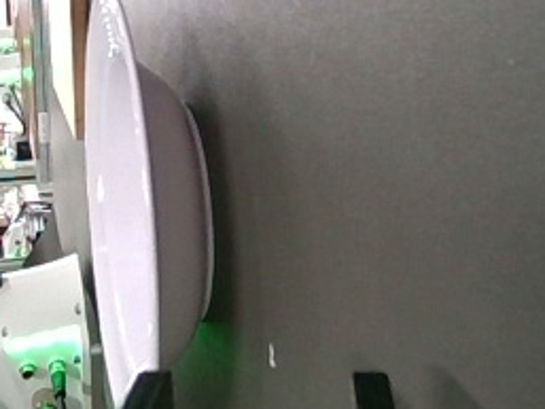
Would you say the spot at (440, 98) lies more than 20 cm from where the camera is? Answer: No.
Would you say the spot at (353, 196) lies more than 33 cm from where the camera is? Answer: No.
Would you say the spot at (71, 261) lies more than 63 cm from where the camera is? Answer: Yes.
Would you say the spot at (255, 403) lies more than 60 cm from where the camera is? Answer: No.
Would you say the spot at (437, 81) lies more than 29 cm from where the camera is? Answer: No.
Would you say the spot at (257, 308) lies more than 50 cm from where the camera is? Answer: No.
